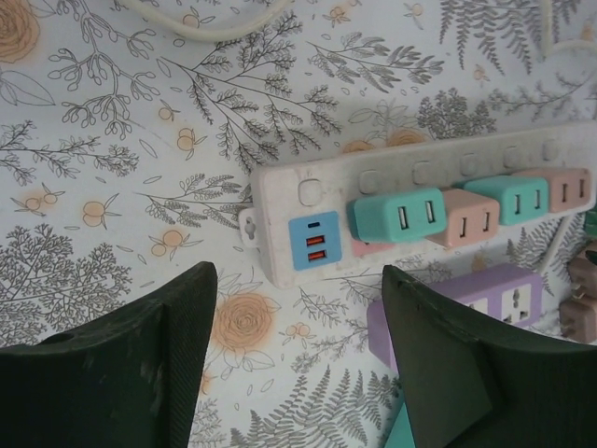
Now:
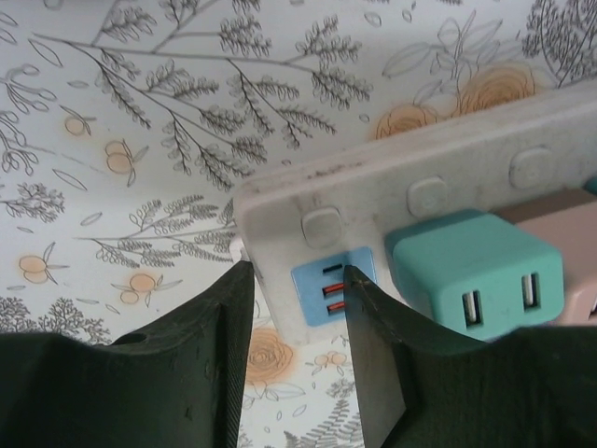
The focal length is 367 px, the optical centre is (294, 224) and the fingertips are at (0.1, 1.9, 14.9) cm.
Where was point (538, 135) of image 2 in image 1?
[425, 154]
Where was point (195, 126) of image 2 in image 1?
[239, 129]
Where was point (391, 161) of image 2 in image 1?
[351, 157]
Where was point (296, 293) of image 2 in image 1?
[289, 240]
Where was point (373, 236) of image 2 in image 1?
[339, 203]
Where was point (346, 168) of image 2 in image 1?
[326, 159]
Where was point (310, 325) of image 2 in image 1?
[295, 269]
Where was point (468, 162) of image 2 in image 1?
[391, 163]
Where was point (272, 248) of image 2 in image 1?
[278, 203]
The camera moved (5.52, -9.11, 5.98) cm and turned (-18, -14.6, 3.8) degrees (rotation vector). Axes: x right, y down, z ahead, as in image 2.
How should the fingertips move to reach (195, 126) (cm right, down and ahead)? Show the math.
Same point in image 1: (239, 129)
Lens distortion: small
With the camera's turn undone = (239, 129) rotated by (18, 14.6, -3.8) degrees = (321, -7)
Parallax in y = -7 - 126 = -133 px
Pixels from centre = -7 - 224 = -231 px
Depth = (focal length * move down - pixels from centre * move ahead) / parallax = (367 * (-9.11) - (-231) * 5.98) / (-133) = (-3343.37 - (-1381.38)) / (-133) = -1961.99 / (-133) = 14.8 cm
Right of the camera = (x - centre x) * depth / focal length = (195 - 294) * 14.8 / 367 = -4.0 cm
Down from the camera = (y - centre y) * depth / focal length = (126 - 224) * 14.8 / 367 = -4.0 cm
From the fingertips = (right, down, depth) - fingertips = (-4.0, -4.0, 14.8) - (0.1, 1.9, 14.9) = (-4.1, -5.9, -0.1) cm
If I closed now, would that point be between the fingertips? no
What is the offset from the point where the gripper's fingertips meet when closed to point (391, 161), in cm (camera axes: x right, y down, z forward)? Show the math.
Same point in image 1: (351, 157)
Lens distortion: small
With the camera's turn undone = (351, 157) rotated by (18, 14.6, -3.8) degrees = (458, 6)
Parallax in y = 6 - 161 = -155 px
Pixels from centre = 6 - 224 = -218 px
Depth = (focal length * move down - pixels from centre * move ahead) / parallax = (367 * (-9.11) - (-218) * 5.98) / (-155) = (-3343.37 - (-1303.64)) / (-155) = -2039.73 / (-155) = 13.2 cm
Right of the camera = (x - centre x) * depth / focal length = (391 - 294) * 13.2 / 367 = 3.5 cm
Down from the camera = (y - centre y) * depth / focal length = (161 - 224) * 13.2 / 367 = -2.3 cm
From the fingertips = (right, down, depth) - fingertips = (3.5, -2.3, 13.2) - (0.1, 1.9, 14.9) = (3.4, -4.2, -1.7) cm
If I closed now, would that point be between the fingertips? no
